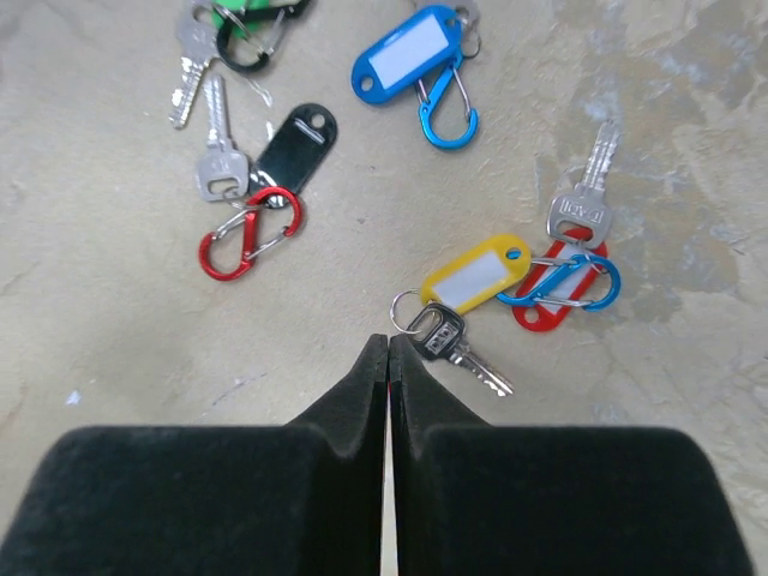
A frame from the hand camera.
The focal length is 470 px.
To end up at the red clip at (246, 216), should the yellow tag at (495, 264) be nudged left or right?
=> left
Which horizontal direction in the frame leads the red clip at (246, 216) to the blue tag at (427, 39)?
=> right
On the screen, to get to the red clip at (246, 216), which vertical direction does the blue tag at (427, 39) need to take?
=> down
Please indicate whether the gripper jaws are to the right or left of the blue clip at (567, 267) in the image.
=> left
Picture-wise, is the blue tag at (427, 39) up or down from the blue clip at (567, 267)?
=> up
